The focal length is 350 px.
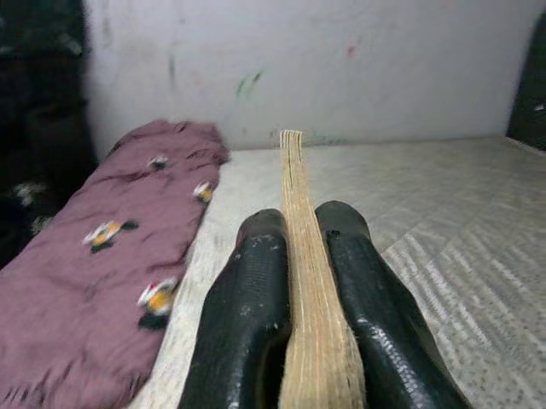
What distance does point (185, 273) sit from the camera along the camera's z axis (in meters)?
0.77

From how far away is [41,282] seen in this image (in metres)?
0.75

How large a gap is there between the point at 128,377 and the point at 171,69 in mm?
1190

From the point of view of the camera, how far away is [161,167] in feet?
4.03

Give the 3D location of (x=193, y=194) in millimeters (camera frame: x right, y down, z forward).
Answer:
(-254, -28, 1074)

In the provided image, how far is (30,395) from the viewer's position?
0.47 meters

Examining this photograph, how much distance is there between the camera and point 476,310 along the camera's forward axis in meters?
0.62

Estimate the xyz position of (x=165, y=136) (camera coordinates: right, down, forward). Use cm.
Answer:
(-43.7, -26.5, 137.2)

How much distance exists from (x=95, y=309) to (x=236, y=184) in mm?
627

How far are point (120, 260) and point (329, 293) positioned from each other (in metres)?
0.82

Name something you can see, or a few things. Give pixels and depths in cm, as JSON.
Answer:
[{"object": "board", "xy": [300, 256], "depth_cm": 7.6}]

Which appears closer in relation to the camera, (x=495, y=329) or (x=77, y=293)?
(x=495, y=329)

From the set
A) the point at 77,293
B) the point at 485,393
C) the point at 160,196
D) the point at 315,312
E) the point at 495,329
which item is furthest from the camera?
the point at 160,196

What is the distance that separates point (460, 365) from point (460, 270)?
0.816 feet

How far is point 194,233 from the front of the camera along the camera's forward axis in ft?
2.96

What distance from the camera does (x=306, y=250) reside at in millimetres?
78

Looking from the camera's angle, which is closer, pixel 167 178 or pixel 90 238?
pixel 90 238

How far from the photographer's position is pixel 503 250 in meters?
0.78
